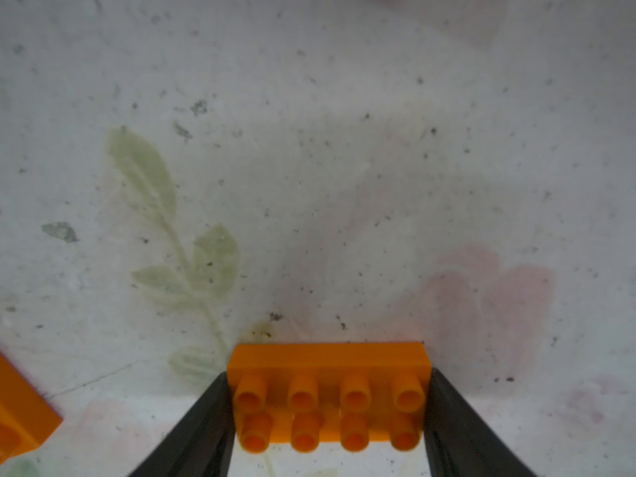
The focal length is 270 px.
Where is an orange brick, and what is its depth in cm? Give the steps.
Position in the image: (311, 393)
Opposite edges: (233, 398), (426, 396)
Size in the image = √((426 - 233)² + (398 - 396)²) = 193 px
True size ≈ 5.9 cm
Distance = focal length × true size / size in the image = 270 × 5.9 / 193 = 8.3 cm
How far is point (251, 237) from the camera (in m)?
0.080
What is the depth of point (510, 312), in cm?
8.8
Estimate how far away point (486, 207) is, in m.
0.077
